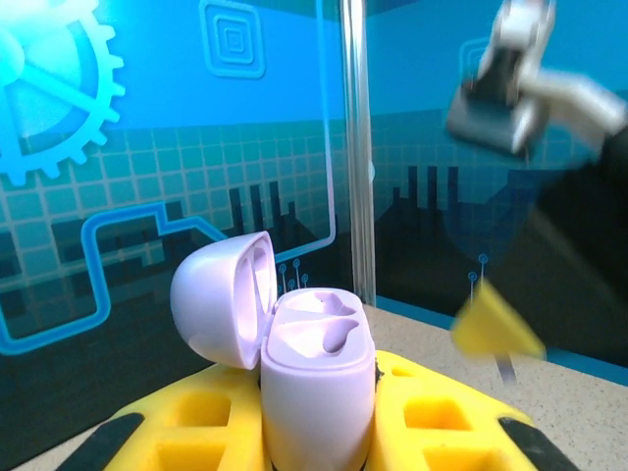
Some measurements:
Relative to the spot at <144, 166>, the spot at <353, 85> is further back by 24.6 cm.
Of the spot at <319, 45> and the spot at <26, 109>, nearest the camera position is the spot at <26, 109>.
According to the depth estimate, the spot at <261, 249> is 8.9 cm from the camera.
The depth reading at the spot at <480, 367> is 60.0 cm.
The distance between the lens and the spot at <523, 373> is 57.6 cm.
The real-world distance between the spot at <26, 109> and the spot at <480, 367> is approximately 71.7 cm.
